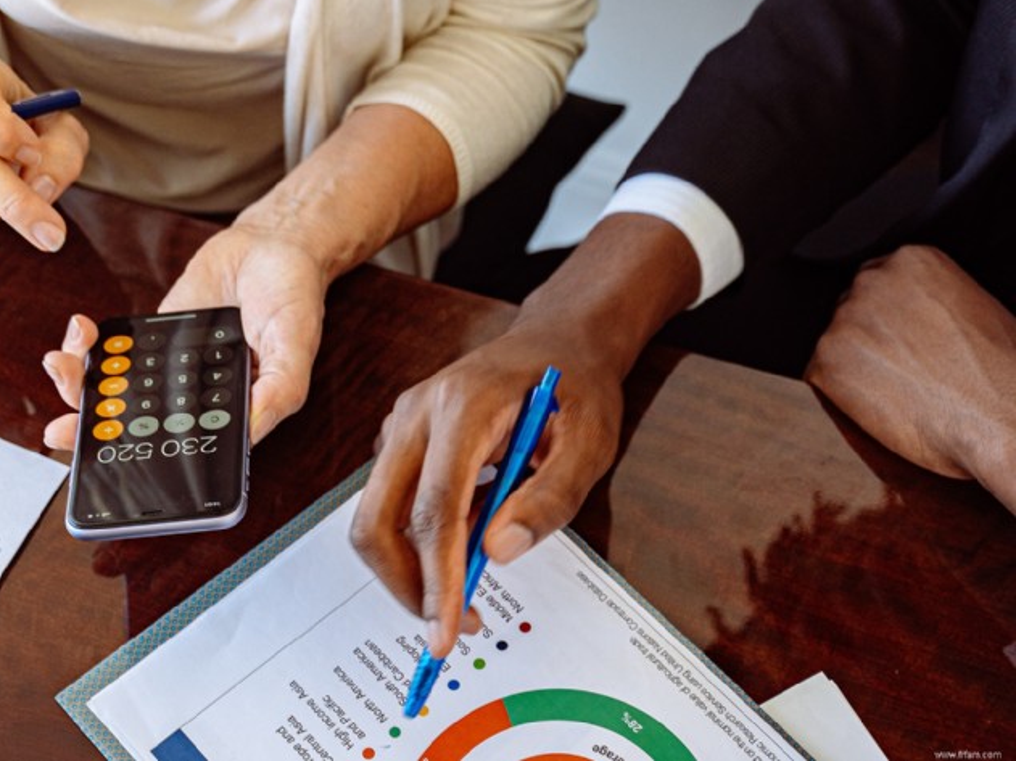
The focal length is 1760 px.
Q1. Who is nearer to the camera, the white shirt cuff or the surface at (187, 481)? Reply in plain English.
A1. The surface at (187, 481) is in front.

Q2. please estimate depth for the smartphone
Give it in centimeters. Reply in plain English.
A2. Estimated at 74.2 centimetres.

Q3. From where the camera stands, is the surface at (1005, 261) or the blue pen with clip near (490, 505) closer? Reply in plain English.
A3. the blue pen with clip near (490, 505)

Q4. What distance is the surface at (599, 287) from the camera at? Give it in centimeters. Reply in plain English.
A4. It's roughly 81.7 centimetres from the lens.

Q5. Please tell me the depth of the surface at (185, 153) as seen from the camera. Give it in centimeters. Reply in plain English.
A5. Depth: 107.5 centimetres.

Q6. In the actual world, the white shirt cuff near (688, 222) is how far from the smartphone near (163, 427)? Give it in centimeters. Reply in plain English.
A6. It's about 28.6 centimetres.

